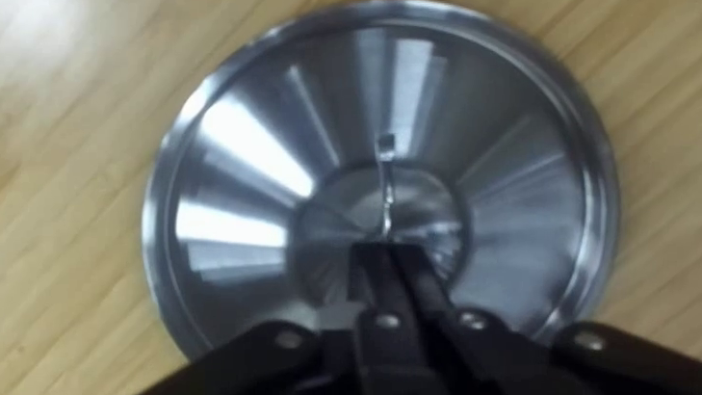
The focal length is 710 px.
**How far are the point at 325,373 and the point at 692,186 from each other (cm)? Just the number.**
12.0

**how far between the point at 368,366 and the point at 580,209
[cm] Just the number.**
9.7

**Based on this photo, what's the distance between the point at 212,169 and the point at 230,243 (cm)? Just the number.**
2.0

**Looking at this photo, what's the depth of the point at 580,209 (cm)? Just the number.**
18.5

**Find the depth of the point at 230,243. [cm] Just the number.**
17.8

